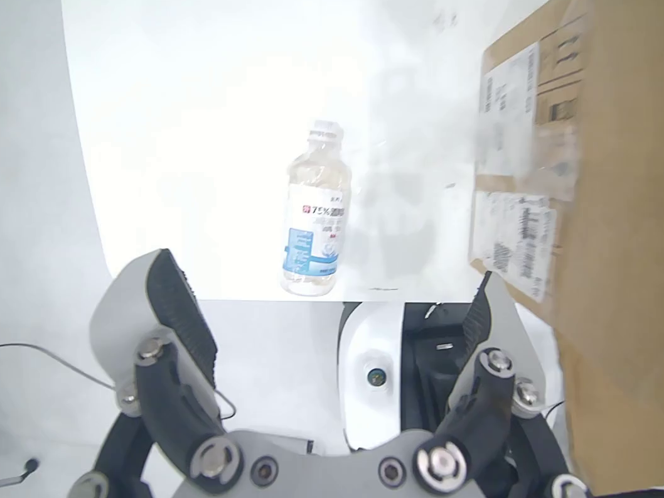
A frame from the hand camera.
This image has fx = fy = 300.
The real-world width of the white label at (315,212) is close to 5.7 cm.
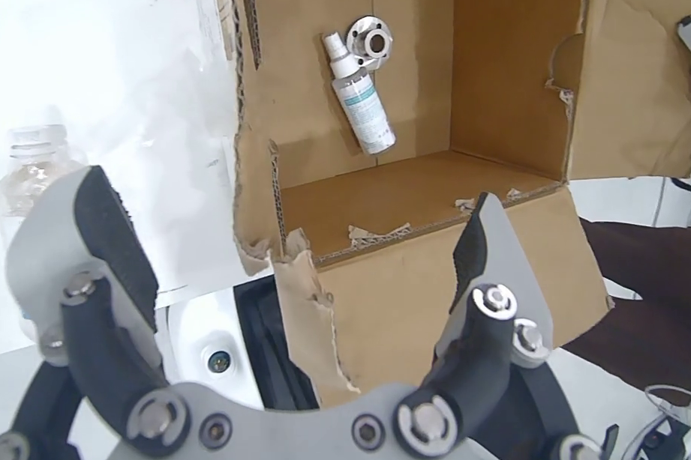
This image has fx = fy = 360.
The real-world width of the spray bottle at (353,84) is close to 3.6 cm.
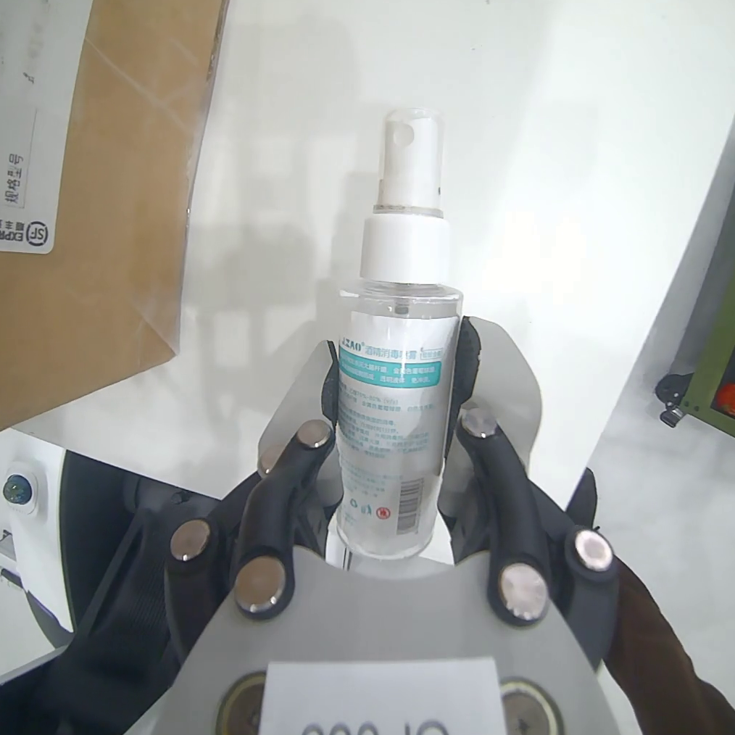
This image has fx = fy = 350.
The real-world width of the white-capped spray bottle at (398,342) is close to 3.6 cm.
